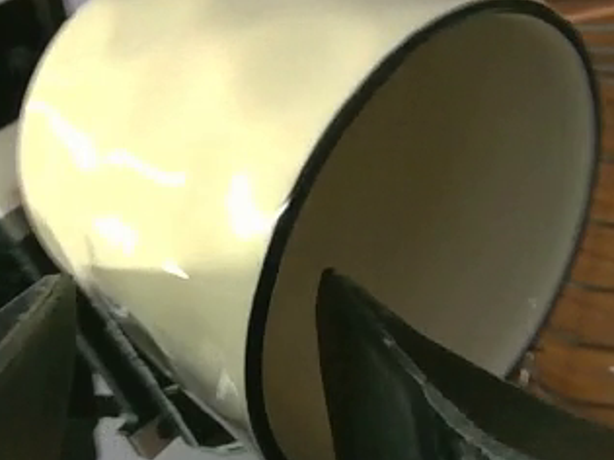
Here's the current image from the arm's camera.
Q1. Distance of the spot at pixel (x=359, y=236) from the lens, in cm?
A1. 17

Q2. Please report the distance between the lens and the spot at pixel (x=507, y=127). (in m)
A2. 0.15

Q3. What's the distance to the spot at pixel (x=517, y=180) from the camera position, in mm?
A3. 159

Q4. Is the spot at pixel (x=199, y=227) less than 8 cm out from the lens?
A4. Nope

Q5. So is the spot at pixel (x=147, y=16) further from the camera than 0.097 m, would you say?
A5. Yep

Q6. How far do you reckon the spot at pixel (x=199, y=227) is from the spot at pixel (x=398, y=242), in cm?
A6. 7

